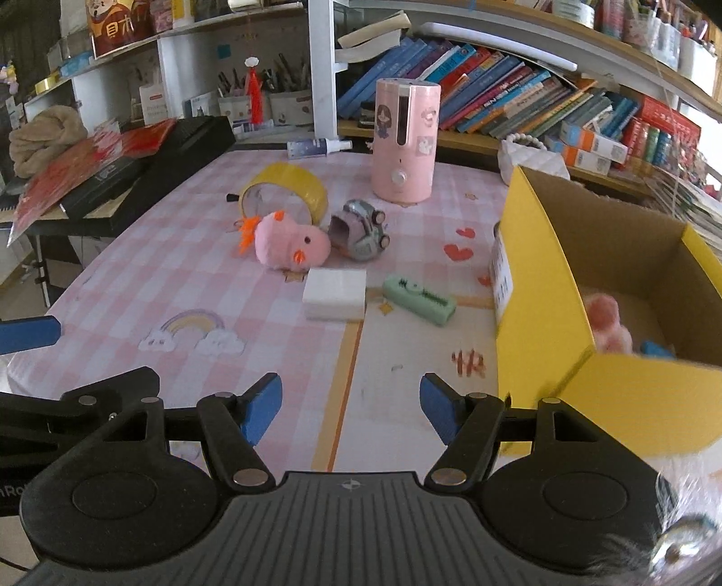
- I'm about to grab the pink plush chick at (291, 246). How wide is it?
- 5.1 centimeters
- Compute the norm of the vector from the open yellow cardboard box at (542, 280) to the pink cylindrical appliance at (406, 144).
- 26.5 centimeters
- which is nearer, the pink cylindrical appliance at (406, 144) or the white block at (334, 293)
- the white block
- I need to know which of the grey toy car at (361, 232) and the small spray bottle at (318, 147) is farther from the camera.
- the small spray bottle
